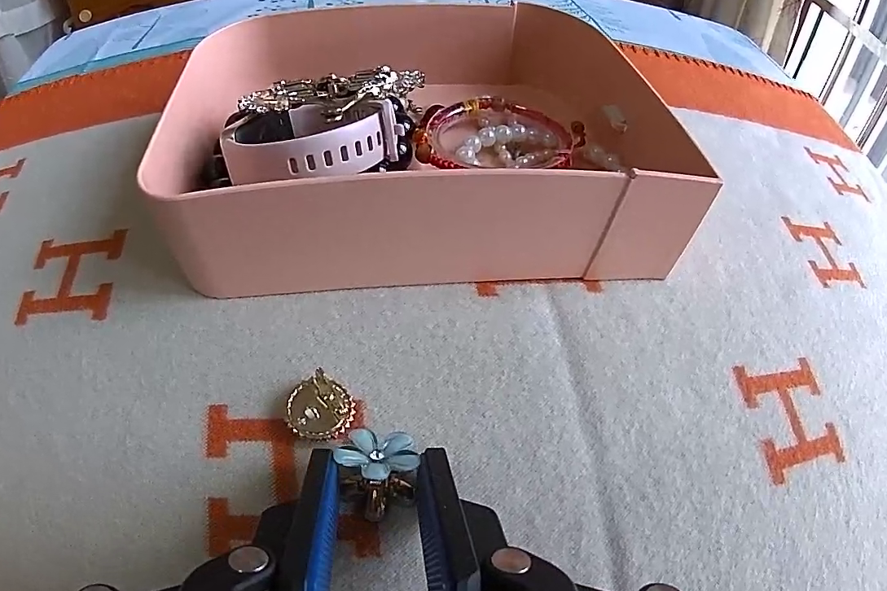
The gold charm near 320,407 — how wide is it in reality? Around 1.8 centimeters.
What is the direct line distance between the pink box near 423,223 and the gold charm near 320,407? Around 5.9 centimeters.
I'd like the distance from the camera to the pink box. Around 13.7 centimeters.
